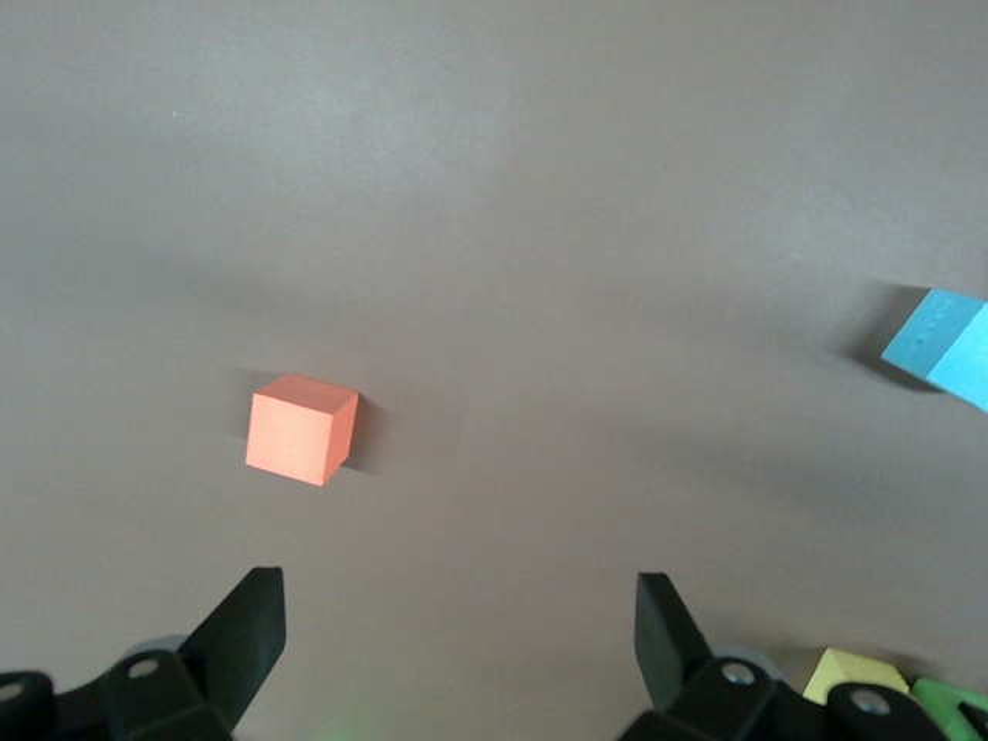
> If an outpainting tool extended the scene outward past the orange block @ x=300, y=436, away from the blue block @ x=942, y=346, which border would grow, left or right?
left
> If the blue block @ x=942, y=346 and the orange block @ x=300, y=436 were both pushed rightward across the camera's view, which of the blue block @ x=942, y=346 or the orange block @ x=300, y=436 would be in the lead?
the blue block
